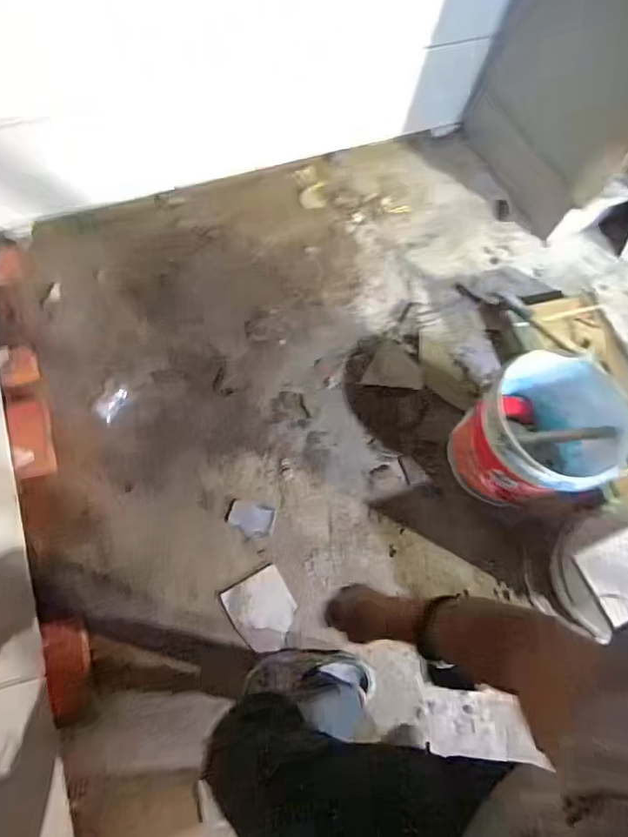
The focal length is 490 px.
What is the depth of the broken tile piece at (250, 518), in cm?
129.5
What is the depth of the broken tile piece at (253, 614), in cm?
121.7
